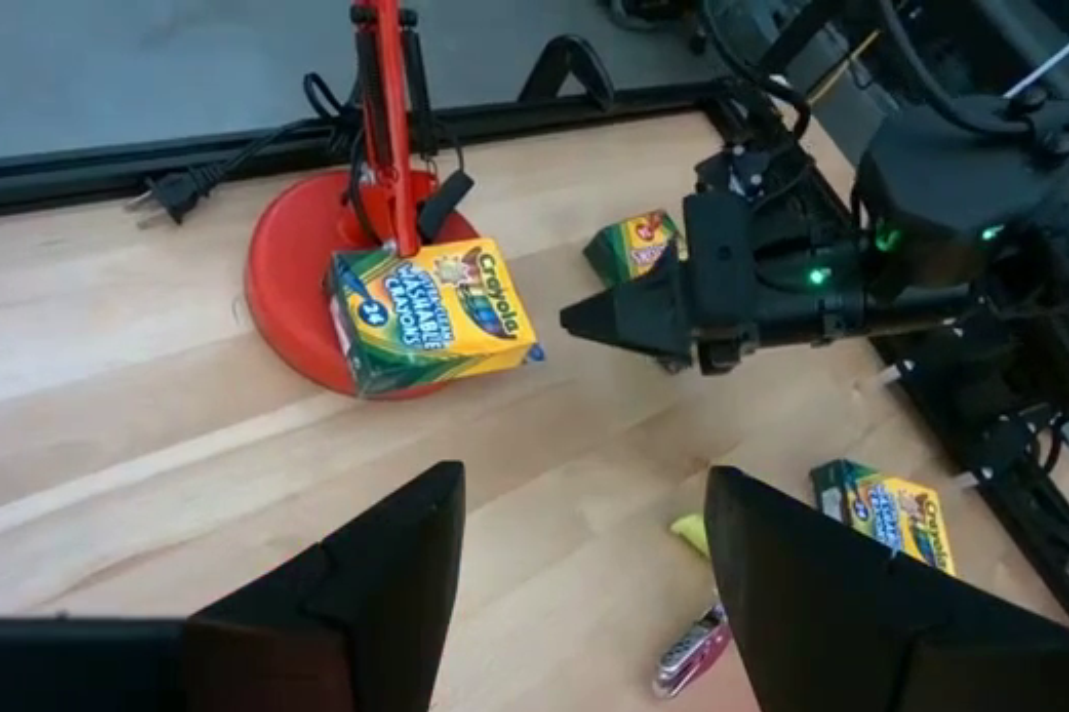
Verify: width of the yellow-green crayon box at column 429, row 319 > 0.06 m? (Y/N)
Y
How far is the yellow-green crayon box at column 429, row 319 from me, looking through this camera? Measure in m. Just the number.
0.355
